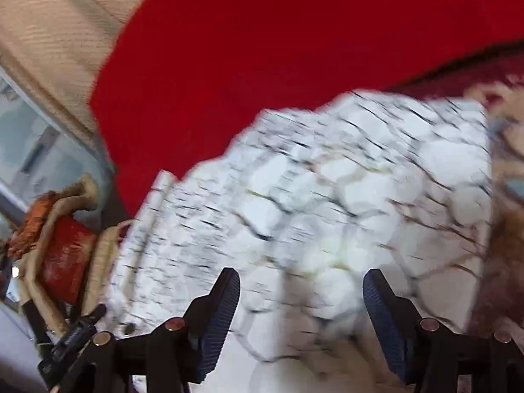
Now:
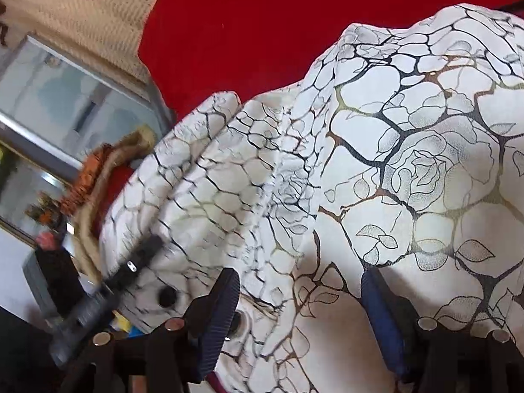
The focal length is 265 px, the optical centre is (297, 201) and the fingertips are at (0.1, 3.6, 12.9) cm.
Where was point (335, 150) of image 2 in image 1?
[236, 225]
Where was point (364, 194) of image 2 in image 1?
[254, 261]
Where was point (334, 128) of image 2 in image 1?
[237, 206]
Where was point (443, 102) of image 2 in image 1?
[316, 188]
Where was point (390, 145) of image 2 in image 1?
[275, 222]
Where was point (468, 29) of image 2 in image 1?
[353, 118]
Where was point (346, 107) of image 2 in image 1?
[246, 190]
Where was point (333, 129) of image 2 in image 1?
[236, 207]
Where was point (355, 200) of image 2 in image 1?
[248, 265]
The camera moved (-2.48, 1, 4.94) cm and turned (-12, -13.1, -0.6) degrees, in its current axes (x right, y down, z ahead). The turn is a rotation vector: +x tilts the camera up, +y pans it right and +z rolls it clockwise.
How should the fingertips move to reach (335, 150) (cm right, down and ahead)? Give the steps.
Match in image 1: (236, 225)
Lens distortion: too large to triangulate
Estimated depth ≈ 16.4 cm
Right of the camera = (x - centre x) · depth / focal length = (335 - 297) · 16.4 / 265 = 2.4 cm
Down from the camera = (y - centre y) · depth / focal length = (150 - 201) · 16.4 / 265 = -3.2 cm
Offset = (right, down, depth) - fingertips = (2.4, -3.2, 16.4) - (0.1, 3.6, 12.9) = (2.3, -6.8, 3.5) cm
If I closed now, would that point be between the fingertips? no
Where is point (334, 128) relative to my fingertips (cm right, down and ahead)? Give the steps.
Match in image 1: (237, 206)
Lens distortion: too large to triangulate
Estimated depth ≈ 16.9 cm
Right of the camera ≈ 2.4 cm
Down from the camera ≈ -4.8 cm
Offset = (right, down, depth) - fingertips = (2.4, -4.8, 16.9) - (0.1, 3.6, 12.9) = (2.3, -8.4, 4.0) cm
If I closed now, would that point be between the fingertips? no
